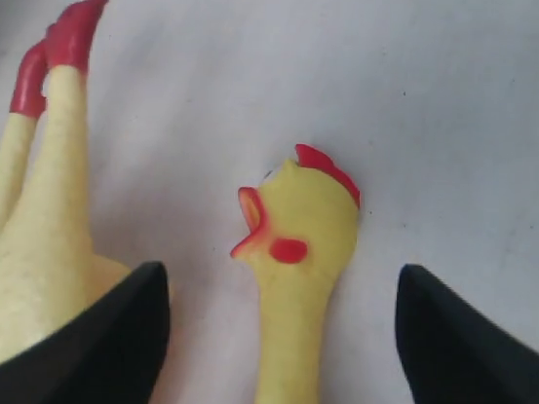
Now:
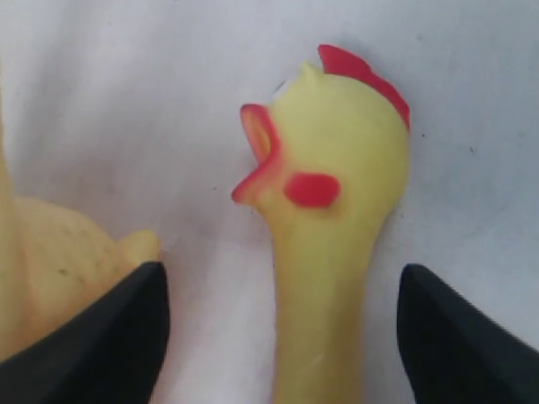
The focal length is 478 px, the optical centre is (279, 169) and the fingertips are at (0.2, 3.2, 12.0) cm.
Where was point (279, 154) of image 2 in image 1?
[266, 223]
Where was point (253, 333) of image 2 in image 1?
[239, 363]
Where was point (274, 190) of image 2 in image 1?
[261, 249]
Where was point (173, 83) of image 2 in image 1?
[183, 167]
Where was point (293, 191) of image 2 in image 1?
[276, 250]
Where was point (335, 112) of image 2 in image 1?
[307, 194]
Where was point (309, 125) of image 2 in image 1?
[288, 203]
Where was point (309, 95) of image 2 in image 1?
[289, 181]
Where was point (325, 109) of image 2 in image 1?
[299, 192]
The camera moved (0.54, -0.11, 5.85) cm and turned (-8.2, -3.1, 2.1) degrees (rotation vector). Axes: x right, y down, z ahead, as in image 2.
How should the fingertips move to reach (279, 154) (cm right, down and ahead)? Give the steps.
Match in image 1: (266, 223)
Lens distortion: small
Corrected for the turn = (266, 223) rotated by (8.2, 3.1, -2.1) degrees = (293, 154)
Shift in x = 293 - 279 = 14 px
Pixels from centre = 293 - 279 = 14 px
Depth = (focal length * move right - pixels from centre * move ahead) / shift = (478 * 0.54 - 14 * 5.85) / 14 = (258.12 - 81.9) / 14 = 176.22 / 14 = 12.6 cm
Right of the camera = (x - centre x) * depth / focal length = (279 - 279) * 12.6 / 478 = 0.0 cm
Down from the camera = (y - centre y) * depth / focal length = (154 - 169) * 12.6 / 478 = -0.4 cm
Offset = (right, down, depth) - fingertips = (0.0, -0.4, 12.6) - (0.2, 3.2, 12.0) = (-0.2, -3.6, 0.6) cm
Between the fingers? no
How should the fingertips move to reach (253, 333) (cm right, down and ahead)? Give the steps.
Match in image 1: (239, 363)
Lens distortion: small
Corrected for the turn = (239, 363) rotated by (8.2, 3.1, -2.1) degrees = (272, 288)
Shift in y = 288 - 333 = -45 px
Pixels from centre = 288 - 169 = 119 px
Depth = (focal length * move down - pixels from centre * move ahead) / shift = (478 * (-0.11) - 119 * 5.85) / (-45) = (-52.58 - 696.15) / (-45) = -748.73 / (-45) = 16.6 cm
Right of the camera = (x - centre x) * depth / focal length = (253 - 279) * 16.6 / 478 = -0.9 cm
Down from the camera = (y - centre y) * depth / focal length = (333 - 169) * 16.6 / 478 = 5.7 cm
Offset = (right, down, depth) - fingertips = (-0.9, 5.7, 16.6) - (0.2, 3.2, 12.0) = (-1.1, 2.5, 4.6) cm
Between the fingers? no
